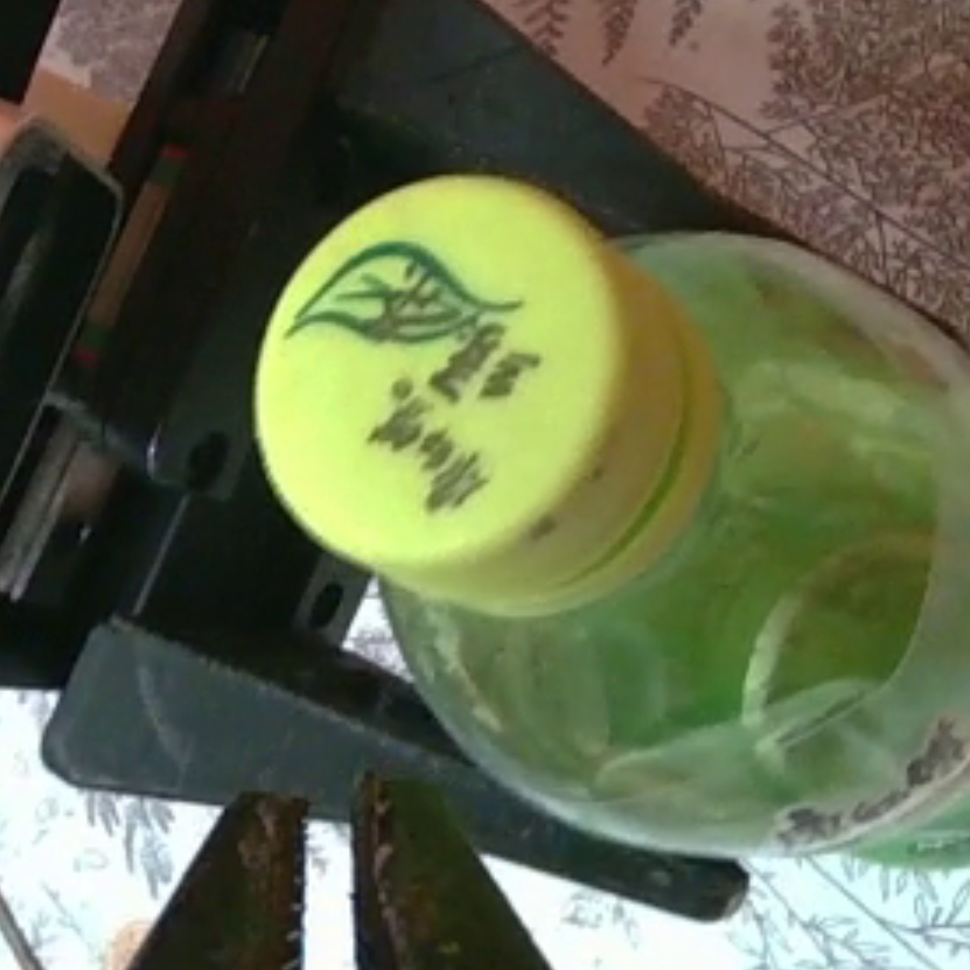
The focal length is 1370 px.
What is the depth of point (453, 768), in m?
0.151
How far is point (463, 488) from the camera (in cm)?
9.0
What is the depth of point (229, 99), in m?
0.174
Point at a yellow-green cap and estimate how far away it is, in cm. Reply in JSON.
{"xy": [485, 397], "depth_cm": 9.1}
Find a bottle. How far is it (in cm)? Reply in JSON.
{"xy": [702, 530], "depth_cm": 10.8}
